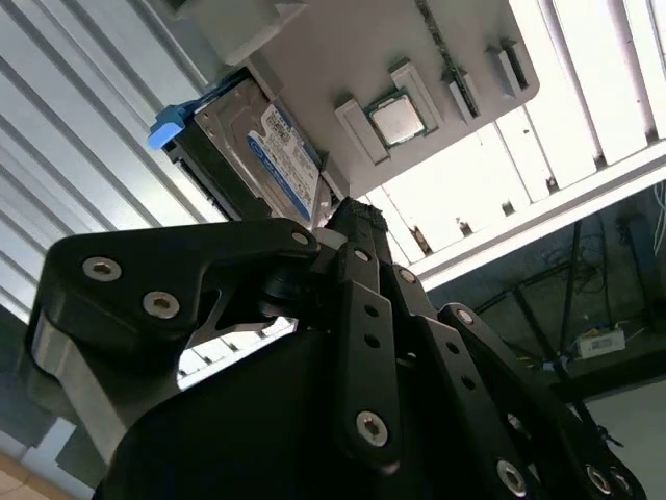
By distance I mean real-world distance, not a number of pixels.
Judging from the image, how far is pixel (512, 369) from pixel (132, 149)? Tell me briefly. Estimated: 34.2 cm.
How much further away from here is pixel (256, 341) than pixel (318, 59)? Answer in a sentence. Depth difference is 15.8 cm.
Does pixel (631, 90) appear closer to the camera than pixel (373, 377) in this picture? No
